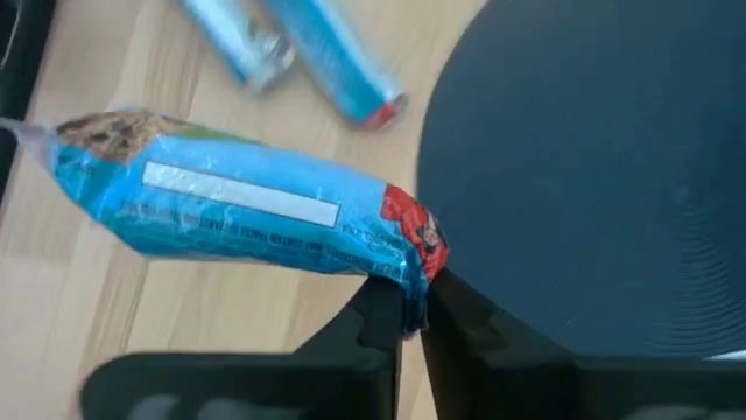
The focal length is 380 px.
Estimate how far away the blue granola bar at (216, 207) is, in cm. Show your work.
Real size ≈ 3.1 cm
Opposite edges: (200, 259), (240, 138)
Size in pixels = √((240 - 200)² + (259 - 138)²) = 127 px
Distance = focal length × real size / size in pixels = 380 × 3.1 / 127 = 9.3 cm
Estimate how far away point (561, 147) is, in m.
0.259
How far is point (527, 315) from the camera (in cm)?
26.0
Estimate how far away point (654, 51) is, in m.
0.263
